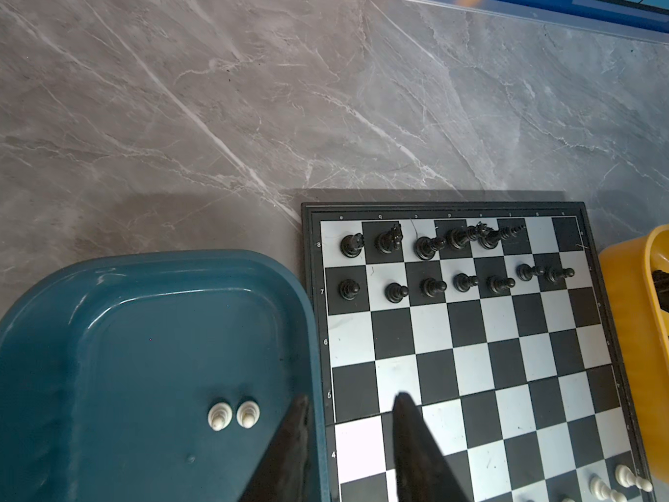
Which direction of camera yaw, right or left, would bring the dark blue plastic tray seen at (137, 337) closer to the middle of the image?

left

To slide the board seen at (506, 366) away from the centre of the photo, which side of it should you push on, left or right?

left

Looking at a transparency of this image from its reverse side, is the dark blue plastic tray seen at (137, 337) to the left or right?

right

